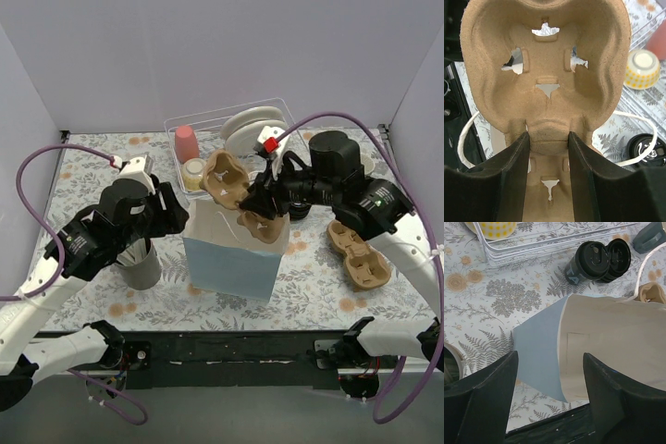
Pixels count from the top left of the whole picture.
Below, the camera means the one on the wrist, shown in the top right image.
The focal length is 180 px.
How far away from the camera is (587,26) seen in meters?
0.121

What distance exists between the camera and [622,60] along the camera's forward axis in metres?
0.116

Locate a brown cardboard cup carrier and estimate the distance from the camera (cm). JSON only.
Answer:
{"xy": [546, 60], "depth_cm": 15.2}

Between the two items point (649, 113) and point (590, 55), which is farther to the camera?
point (649, 113)

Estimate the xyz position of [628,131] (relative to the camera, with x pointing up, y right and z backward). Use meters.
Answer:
(-0.054, 0.197, -0.491)

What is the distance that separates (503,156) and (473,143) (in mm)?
449

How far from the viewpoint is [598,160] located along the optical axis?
86mm

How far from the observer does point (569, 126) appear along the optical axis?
5.59 inches

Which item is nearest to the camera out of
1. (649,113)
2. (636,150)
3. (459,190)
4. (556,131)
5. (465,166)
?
(459,190)

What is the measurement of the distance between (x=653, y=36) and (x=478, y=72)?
52.6 cm

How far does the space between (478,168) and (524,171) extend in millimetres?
37

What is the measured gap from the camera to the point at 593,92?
13.7cm

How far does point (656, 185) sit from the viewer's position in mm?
32

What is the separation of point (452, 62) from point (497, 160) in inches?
23.60

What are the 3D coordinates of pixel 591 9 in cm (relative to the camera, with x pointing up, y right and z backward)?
(6.1, 2.2, -10.9)

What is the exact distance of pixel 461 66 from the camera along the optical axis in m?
0.565

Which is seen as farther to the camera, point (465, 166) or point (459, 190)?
point (465, 166)

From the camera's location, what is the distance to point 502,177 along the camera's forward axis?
0.204ft
